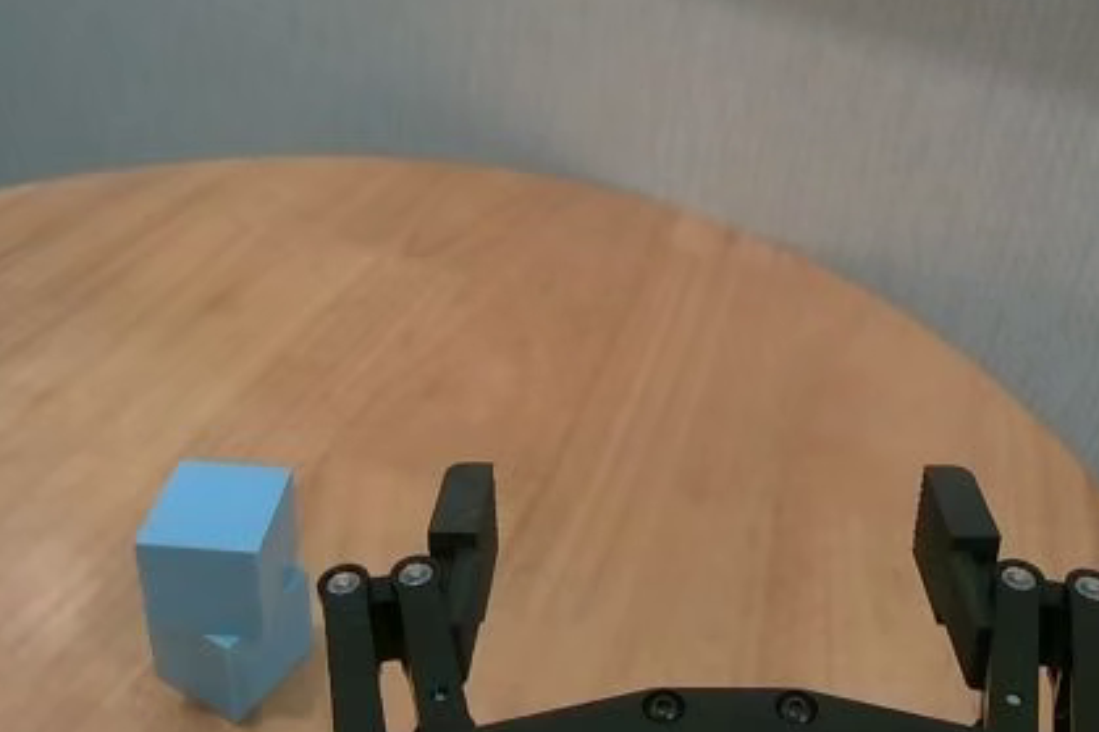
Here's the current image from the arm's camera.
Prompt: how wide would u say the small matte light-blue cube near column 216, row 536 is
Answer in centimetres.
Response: 3.9 centimetres

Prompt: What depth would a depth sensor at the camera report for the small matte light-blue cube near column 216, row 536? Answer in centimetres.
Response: 25.0 centimetres

